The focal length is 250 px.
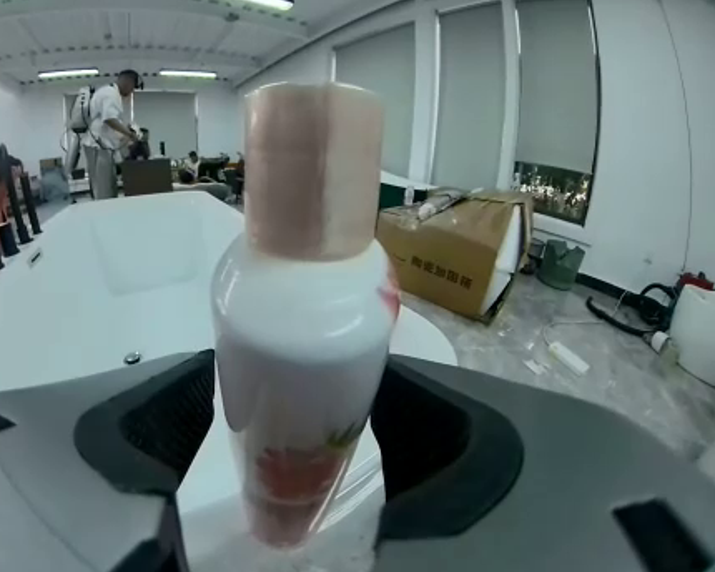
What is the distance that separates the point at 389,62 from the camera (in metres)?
2.531

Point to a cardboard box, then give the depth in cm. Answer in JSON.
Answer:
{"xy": [444, 248], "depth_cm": 138.4}

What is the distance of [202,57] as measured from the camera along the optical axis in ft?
9.590

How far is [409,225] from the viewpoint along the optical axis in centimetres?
148.4

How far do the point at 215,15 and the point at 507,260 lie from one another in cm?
402.3

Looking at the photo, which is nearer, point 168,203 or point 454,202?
point 168,203

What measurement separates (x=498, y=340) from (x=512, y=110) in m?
2.152

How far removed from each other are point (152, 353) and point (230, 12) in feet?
12.431

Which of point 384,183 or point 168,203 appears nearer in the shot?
point 168,203

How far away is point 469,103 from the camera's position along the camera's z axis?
2.213 metres

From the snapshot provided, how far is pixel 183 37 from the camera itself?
2194 mm

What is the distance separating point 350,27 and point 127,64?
171.23 inches

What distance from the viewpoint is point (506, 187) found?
229.8cm

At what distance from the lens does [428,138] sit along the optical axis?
257.8 centimetres

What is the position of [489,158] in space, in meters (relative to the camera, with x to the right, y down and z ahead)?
(1.402, -1.209, 2.315)

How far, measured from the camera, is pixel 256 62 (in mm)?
3644

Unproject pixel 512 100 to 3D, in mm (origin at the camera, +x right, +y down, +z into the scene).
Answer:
(1613, -1654, 1939)

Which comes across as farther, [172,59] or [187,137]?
[187,137]
